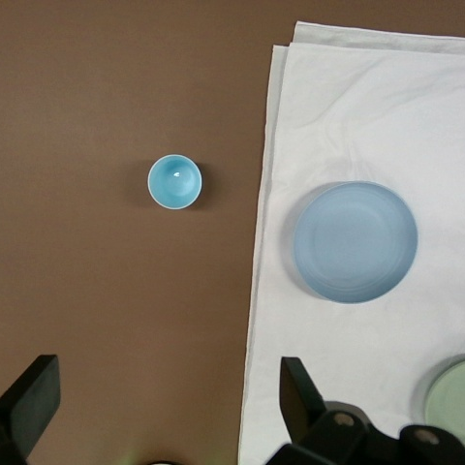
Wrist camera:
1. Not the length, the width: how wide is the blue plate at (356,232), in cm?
19.8 cm.
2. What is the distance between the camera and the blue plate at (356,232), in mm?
608 mm.
